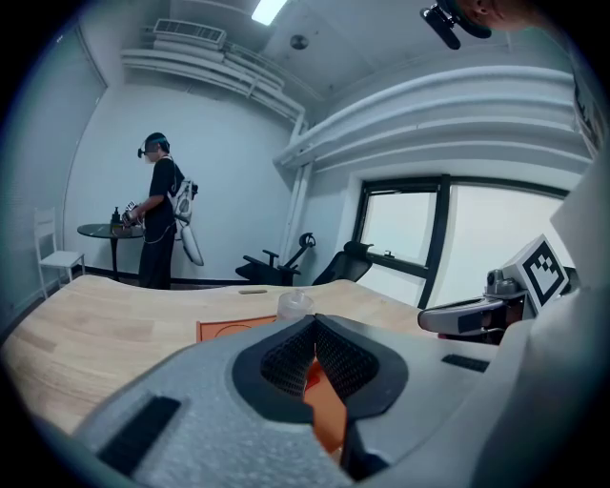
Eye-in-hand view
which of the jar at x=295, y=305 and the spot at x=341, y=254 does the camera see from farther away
spot at x=341, y=254

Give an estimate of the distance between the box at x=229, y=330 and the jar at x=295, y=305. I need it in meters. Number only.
0.133

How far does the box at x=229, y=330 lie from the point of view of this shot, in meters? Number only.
0.220

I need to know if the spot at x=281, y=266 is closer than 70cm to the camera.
no

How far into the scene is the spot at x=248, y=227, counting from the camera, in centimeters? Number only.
193.4

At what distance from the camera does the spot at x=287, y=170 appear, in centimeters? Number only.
214.7

